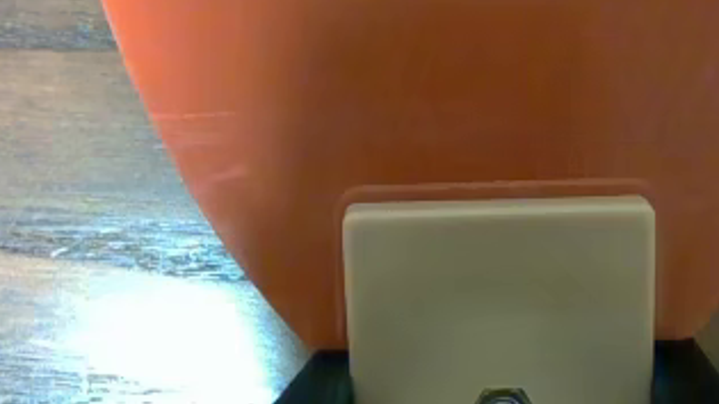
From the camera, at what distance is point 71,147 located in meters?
0.101

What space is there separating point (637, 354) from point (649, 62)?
0.106ft

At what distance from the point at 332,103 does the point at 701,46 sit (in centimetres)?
4.3

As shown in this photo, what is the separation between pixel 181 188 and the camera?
10.1cm

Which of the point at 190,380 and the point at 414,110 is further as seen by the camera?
the point at 190,380

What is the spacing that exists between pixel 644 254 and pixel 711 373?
0.015m

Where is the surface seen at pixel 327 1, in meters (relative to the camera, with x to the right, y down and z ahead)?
(-0.003, -0.023, 0.083)

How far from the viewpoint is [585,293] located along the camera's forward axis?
7.9cm

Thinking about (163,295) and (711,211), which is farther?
(163,295)

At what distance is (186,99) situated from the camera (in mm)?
89

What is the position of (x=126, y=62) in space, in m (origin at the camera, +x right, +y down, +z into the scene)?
(-0.027, -0.017, 0.090)

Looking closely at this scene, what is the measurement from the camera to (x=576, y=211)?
0.258 ft

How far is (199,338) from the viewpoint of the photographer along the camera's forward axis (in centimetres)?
10.5

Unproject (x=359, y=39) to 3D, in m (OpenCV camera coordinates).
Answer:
(0.000, -0.018, 0.083)

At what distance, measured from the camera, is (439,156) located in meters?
0.084

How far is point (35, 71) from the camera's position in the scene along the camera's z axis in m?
0.099

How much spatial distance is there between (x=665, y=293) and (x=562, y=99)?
26 millimetres

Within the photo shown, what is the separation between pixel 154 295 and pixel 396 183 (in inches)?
1.56

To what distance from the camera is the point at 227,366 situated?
0.106 m

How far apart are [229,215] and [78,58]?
3.0 cm
